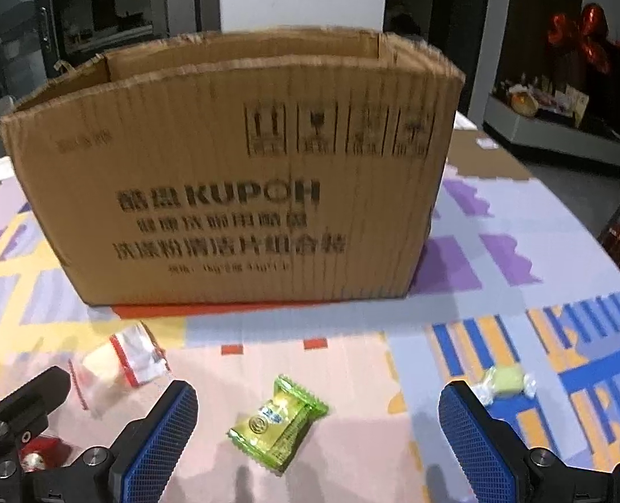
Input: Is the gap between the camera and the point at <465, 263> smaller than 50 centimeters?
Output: yes
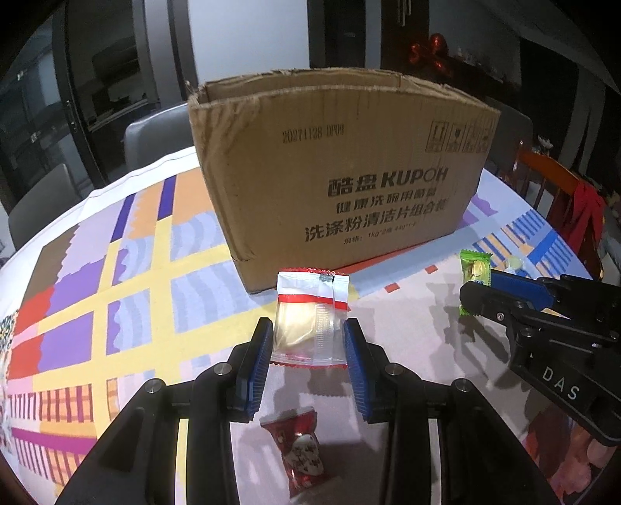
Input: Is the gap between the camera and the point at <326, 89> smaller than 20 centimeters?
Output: yes
